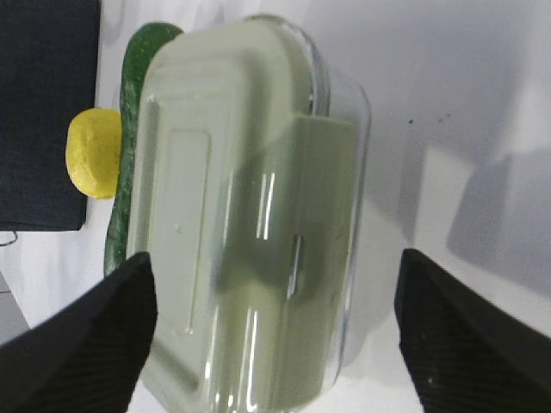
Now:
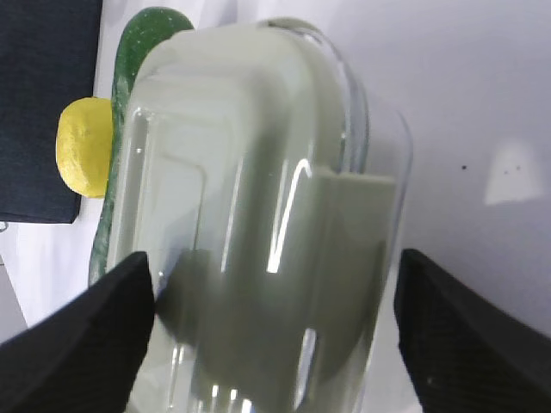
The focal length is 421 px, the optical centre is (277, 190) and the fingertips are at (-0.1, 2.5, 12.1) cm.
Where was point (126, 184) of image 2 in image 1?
[142, 161]
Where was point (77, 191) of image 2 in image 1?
[87, 193]
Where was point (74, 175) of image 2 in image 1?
[84, 178]
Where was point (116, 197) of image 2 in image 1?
[134, 178]
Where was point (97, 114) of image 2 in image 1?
[103, 121]
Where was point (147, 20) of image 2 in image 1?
[149, 32]
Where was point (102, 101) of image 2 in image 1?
[106, 110]
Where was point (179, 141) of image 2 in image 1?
[186, 116]
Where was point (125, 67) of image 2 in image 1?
[131, 73]
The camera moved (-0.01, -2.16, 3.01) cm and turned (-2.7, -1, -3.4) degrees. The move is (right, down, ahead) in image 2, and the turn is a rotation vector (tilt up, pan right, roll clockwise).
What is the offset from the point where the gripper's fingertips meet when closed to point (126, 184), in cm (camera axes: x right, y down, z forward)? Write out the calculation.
In image 1: (142, 161)
Lens distortion: small
Without the rotation = (142, 161) rotated by (2.7, 1, 3.4) degrees = (152, 133)
Parallax in y = 133 - 184 = -51 px
Pixels from centre = 133 - 190 = -57 px
Depth = (focal length * move down - pixels from centre * move ahead) / parallax = (421 * (-2.16) - (-57) * 3.01) / (-51) = (-909.36 - (-171.57)) / (-51) = -737.79 / (-51) = 14.5 cm
Right of the camera = (x - centre x) * depth / focal length = (126 - 277) * 14.5 / 421 = -5.2 cm
Down from the camera = (y - centre y) * depth / focal length = (184 - 190) * 14.5 / 421 = -0.2 cm
From the fingertips = (right, down, depth) - fingertips = (-5.2, -0.2, 14.5) - (-0.1, 2.5, 12.1) = (-5.1, -2.7, 2.4) cm
Between the fingers? no
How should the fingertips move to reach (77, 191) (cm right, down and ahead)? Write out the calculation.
In image 1: (87, 193)
Lens distortion: small
Without the rotation = (87, 193) rotated by (2.7, 1, 3.4) degrees = (96, 162)
Parallax in y = 162 - 191 = -29 px
Pixels from centre = 162 - 190 = -28 px
Depth = (focal length * move down - pixels from centre * move ahead) / parallax = (421 * (-2.16) - (-28) * 3.01) / (-29) = (-909.36 - (-84.28)) / (-29) = -825.08 / (-29) = 28.5 cm
Right of the camera ~ -13.3 cm
Down from the camera ~ 0.0 cm
From the fingertips = (right, down, depth) - fingertips = (-13.3, 0.0, 28.5) - (-0.1, 2.5, 12.1) = (-13.2, -2.5, 16.4) cm
Between the fingers? no
